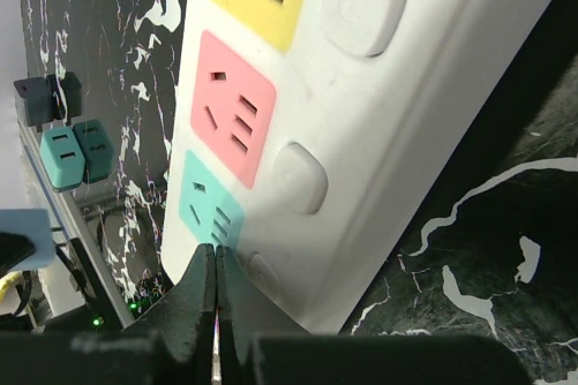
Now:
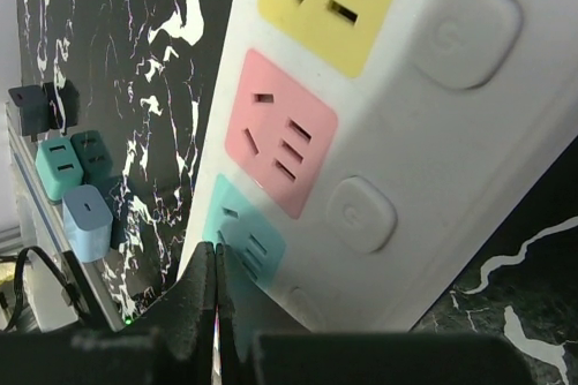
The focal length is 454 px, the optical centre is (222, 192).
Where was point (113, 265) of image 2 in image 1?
[115, 249]
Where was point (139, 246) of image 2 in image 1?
[136, 229]
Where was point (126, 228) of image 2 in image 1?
[124, 213]
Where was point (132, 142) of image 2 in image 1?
[125, 128]
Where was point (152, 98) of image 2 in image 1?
[141, 85]
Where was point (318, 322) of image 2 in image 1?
[275, 283]
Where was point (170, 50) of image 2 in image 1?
[153, 37]
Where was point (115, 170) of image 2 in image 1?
[114, 156]
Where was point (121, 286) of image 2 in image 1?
[123, 269]
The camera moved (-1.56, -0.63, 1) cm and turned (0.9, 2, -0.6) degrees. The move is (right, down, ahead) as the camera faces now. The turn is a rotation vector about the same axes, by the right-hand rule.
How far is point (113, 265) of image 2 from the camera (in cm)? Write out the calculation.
In image 1: (115, 249)
Lens distortion: small
Corrected for the turn = (115, 249) rotated by (-0.9, -2, 0.6) degrees = (97, 256)
Disparity in x = 97 - 113 = -16 px
Pixels from centre = 97 - 222 = -125 px
Depth = (focal length × move right - pixels from centre × move ahead) / disparity = (454 × (-1.56) - (-125) × 1) / (-16) = (-708.24 - (-125)) / (-16) = -583.24 / (-16) = 36.5 cm
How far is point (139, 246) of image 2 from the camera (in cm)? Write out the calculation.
In image 1: (136, 229)
Lens distortion: small
Corrected for the turn = (136, 229) rotated by (-0.9, -2, 0.6) degrees = (119, 235)
Disparity in x = 119 - 139 = -20 px
Pixels from centre = 119 - 222 = -103 px
Depth = (focal length × move right - pixels from centre × move ahead) / disparity = (454 × (-1.56) - (-103) × 1) / (-20) = (-708.24 - (-103)) / (-20) = -605.24 / (-20) = 30.3 cm
